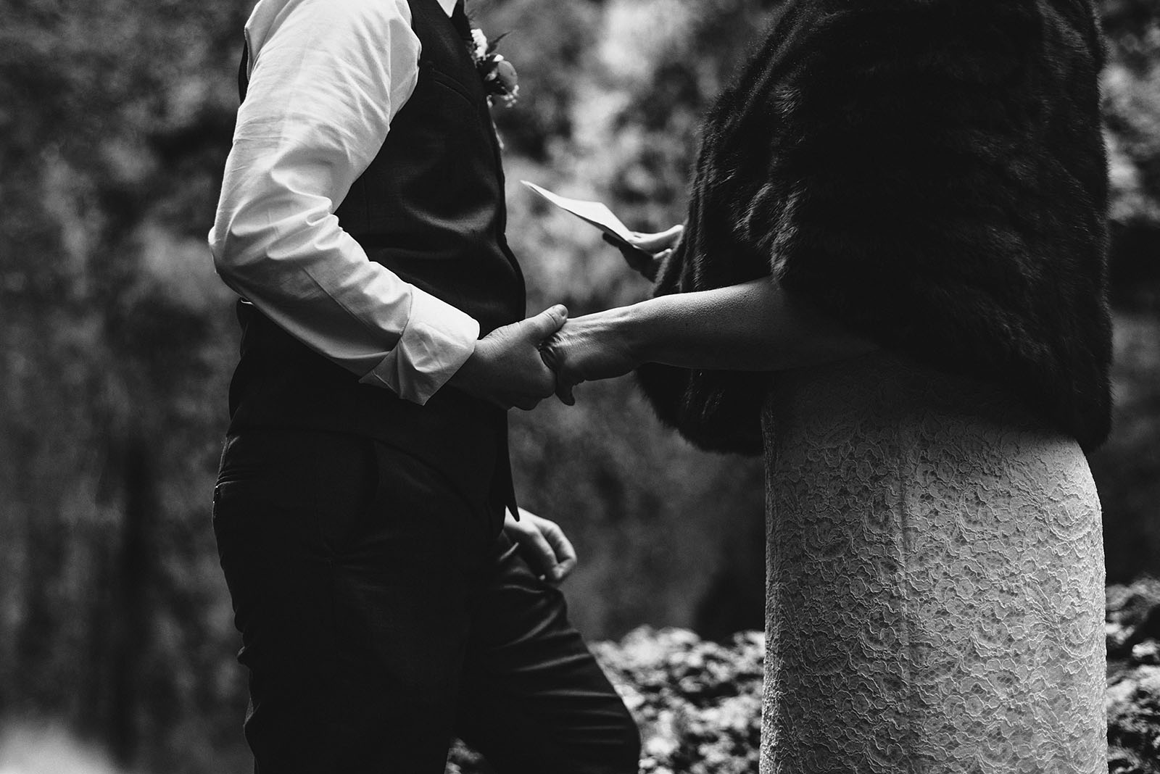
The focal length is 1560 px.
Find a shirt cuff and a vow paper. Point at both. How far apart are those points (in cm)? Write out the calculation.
Shirt cuff: at (426, 349), depth ≈ 164.1 cm
Vow paper: at (587, 212), depth ≈ 195.6 cm
Difference across the image ≈ 24.8 cm
Depth difference = 195.6 - 164.1 = 31.5 cm
Straight-line distance = √(difference across the image² + depth difference²) = √(24.8² + 31.5²) = 40.1 cm
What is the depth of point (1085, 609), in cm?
166.3
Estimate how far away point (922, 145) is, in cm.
157.4
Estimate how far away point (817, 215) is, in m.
1.583
